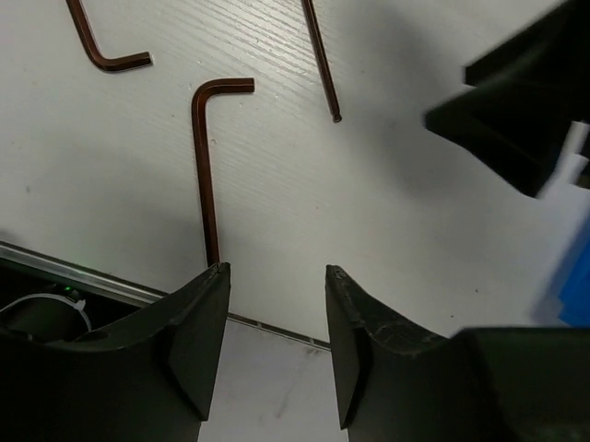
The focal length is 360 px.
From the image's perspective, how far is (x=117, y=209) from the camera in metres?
0.280

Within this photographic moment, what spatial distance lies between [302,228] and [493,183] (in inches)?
6.90

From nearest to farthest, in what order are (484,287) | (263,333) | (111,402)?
(111,402)
(263,333)
(484,287)

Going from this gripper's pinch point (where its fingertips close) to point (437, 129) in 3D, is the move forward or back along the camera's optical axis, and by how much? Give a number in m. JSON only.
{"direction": "forward", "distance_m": 0.065}

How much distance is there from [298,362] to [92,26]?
31.5 centimetres

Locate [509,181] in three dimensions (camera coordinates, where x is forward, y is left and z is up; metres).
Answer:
(0.189, -0.116, 0.022)

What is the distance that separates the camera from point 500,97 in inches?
6.60

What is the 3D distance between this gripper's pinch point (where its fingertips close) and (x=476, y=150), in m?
0.135

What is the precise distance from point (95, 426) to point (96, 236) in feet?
0.845

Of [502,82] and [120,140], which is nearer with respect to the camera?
[502,82]

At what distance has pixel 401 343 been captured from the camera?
6.4cm

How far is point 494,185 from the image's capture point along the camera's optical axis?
0.319 m

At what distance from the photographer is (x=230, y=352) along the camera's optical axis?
0.330m

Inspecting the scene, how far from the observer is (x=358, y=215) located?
0.310m

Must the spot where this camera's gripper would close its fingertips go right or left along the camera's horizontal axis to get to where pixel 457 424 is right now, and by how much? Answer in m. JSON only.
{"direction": "right", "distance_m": 0.024}

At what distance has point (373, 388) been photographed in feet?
0.200

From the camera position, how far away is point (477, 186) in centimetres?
31.7

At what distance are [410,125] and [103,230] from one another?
25.9 centimetres

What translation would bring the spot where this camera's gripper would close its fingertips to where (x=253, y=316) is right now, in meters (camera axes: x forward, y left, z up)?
(0.176, 0.026, -0.066)

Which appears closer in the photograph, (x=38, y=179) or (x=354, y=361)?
(x=354, y=361)

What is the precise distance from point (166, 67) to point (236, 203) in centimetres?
11.1

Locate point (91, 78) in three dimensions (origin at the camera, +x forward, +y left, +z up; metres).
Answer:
(0.249, 0.137, 0.102)

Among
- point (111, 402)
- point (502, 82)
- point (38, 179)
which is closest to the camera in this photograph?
point (111, 402)

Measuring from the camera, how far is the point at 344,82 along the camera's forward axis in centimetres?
27.4

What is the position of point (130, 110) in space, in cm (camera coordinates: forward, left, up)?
(25.9, 11.4, 8.2)

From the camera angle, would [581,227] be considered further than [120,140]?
Yes

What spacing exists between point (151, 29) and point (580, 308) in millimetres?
430
